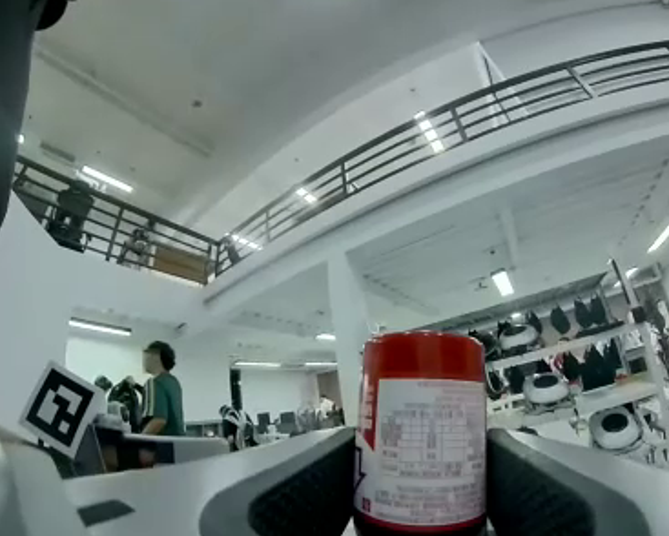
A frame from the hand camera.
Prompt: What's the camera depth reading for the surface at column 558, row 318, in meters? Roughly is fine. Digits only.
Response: 1.7

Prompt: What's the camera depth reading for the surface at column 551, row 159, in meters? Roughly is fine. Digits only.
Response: 1.5

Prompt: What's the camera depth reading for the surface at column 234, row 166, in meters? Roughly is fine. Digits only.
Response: 4.9

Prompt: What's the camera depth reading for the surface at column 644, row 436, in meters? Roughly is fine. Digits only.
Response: 0.8

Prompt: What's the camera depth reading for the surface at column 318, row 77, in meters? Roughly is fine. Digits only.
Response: 3.5

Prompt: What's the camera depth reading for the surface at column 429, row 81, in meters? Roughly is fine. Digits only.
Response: 3.6

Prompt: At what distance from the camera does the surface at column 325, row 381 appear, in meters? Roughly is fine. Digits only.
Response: 6.5

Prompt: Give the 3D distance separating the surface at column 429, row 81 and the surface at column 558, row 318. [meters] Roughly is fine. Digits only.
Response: 3.7

